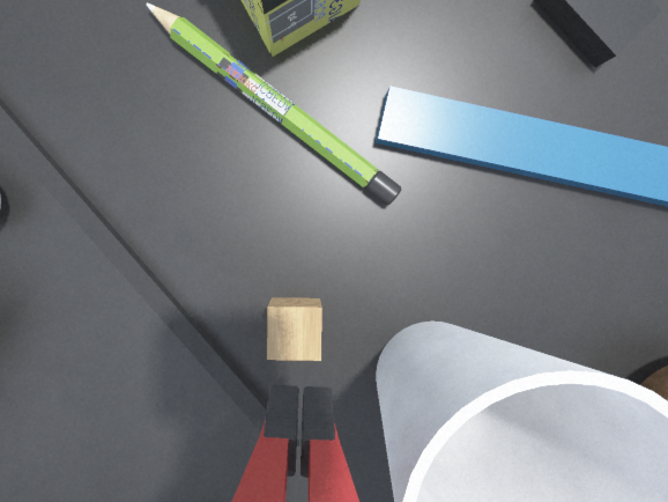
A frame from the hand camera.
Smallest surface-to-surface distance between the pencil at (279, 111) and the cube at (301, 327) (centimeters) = 5.4
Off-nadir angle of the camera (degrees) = 5
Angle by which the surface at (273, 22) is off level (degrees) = 90
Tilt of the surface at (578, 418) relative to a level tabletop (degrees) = 83
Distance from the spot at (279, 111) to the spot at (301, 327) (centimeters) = 9.5
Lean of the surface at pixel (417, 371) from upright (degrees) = 6
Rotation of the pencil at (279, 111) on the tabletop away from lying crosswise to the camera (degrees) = 38
